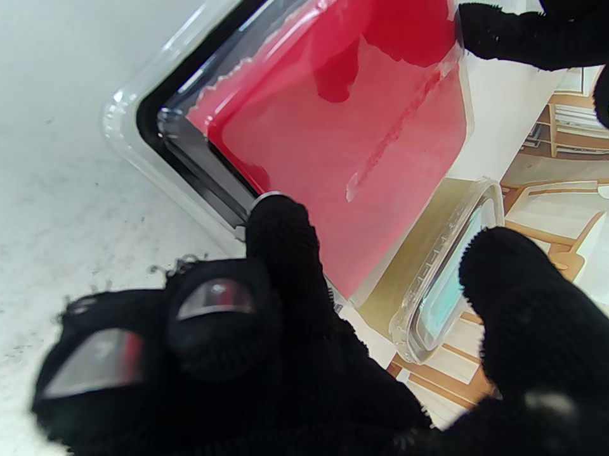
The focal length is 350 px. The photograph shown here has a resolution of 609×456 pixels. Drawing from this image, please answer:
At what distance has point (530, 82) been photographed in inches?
17.81

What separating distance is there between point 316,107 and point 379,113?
0.04 metres

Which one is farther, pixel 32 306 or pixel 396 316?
pixel 396 316

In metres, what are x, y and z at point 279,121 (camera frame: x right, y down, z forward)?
(-0.008, -0.036, 0.118)

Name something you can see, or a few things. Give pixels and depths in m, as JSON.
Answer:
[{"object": "red lid", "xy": [363, 145], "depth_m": 0.158}]

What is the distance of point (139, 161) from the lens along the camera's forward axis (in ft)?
0.48

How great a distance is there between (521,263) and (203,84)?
10.2cm

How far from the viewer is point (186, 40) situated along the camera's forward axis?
0.470 feet

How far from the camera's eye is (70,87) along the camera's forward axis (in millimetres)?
123

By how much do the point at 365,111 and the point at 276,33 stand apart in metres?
0.06

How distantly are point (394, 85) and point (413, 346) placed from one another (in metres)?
0.21

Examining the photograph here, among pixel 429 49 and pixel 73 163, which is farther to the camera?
pixel 429 49

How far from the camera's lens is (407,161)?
18.2 cm

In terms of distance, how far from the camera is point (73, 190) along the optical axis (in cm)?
13.3

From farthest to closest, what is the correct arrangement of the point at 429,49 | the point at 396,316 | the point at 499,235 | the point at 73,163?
the point at 396,316 → the point at 429,49 → the point at 73,163 → the point at 499,235

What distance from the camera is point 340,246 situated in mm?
171

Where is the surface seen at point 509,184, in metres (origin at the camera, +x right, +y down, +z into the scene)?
(0.368, -0.078, 0.596)

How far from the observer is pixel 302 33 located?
0.366ft
